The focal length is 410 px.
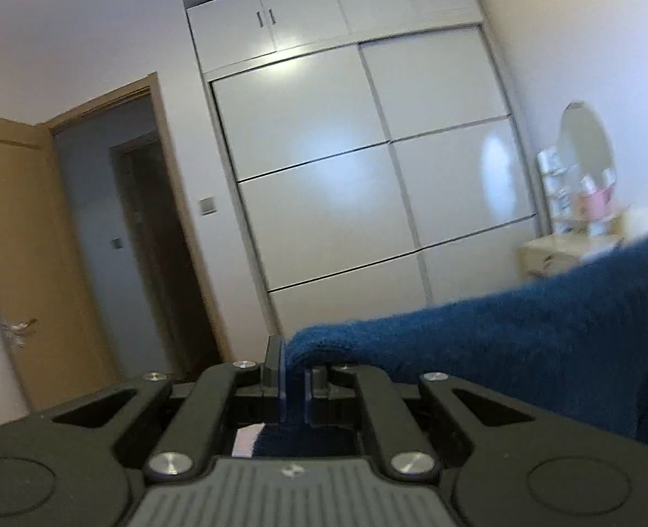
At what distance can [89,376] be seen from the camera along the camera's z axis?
1927 mm

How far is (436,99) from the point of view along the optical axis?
84.64 inches

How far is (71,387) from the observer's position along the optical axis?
5.720 feet

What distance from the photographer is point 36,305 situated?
1654 millimetres

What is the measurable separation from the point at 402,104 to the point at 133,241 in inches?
80.98

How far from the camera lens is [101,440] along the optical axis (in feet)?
0.201

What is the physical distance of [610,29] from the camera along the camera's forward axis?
47.89 inches

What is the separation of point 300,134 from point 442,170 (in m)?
0.786

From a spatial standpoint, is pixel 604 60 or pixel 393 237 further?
pixel 393 237

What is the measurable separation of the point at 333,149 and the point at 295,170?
0.230 metres

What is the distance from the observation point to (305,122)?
210.9 cm

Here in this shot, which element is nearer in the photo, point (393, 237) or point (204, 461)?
point (204, 461)

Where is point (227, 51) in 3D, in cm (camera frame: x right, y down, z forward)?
(-51.4, -115.9, 204.7)

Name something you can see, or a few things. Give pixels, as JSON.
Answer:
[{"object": "dark blue knit sweater", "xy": [549, 330]}]

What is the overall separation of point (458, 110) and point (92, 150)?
2.542 meters

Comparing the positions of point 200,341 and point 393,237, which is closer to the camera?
point 393,237

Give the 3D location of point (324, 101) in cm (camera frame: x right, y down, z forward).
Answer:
(0.8, -85.8, 210.9)

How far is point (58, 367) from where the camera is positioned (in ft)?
5.553
